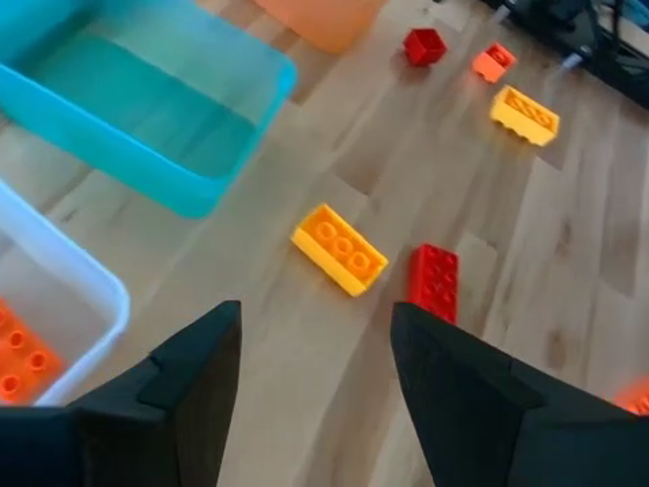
Any idea how wide the yellow block @ 526,117 is? (Unit: cm) Return JSON.
=> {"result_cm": 3.7}
Does the width of the yellow-orange block @ 327,238 exceed 6 cm? Return JSON.
=> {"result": false}
Distance between the yellow-orange block @ 327,238 and the yellow block @ 526,117 please
(Unit: cm) Return JSON.
=> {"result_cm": 27.9}
length the yellow-orange block @ 327,238 please
(Unit: cm) Return JSON.
=> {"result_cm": 6.6}
